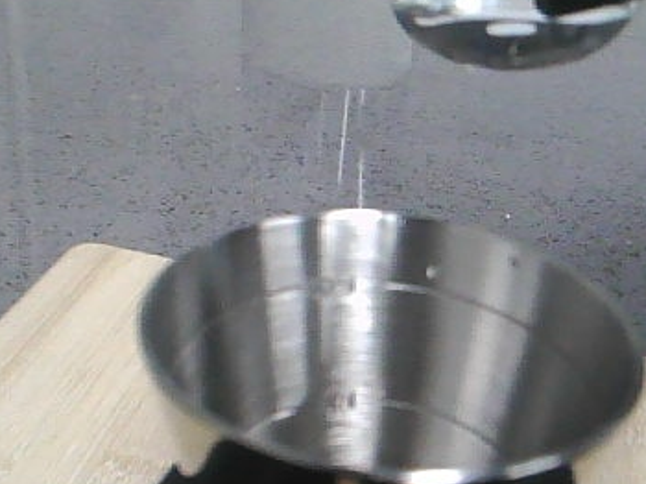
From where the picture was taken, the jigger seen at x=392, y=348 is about 4.3 inches away.
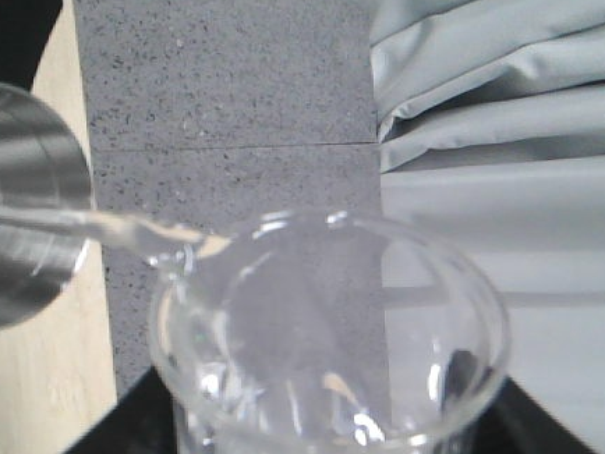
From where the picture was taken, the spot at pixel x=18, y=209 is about 5.7 inches away.
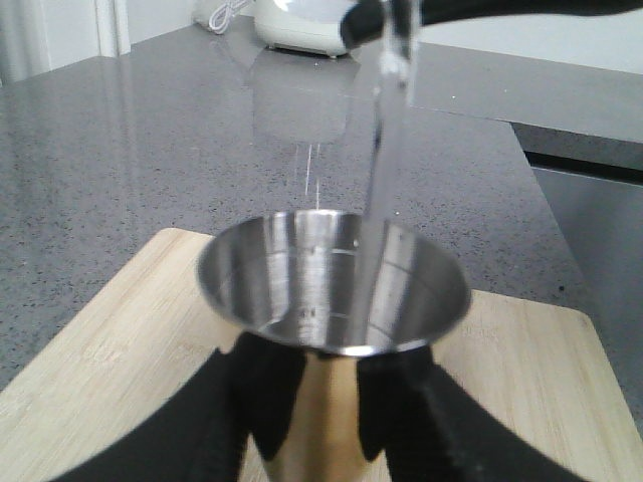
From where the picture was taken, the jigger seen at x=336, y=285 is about 4.3 inches away.
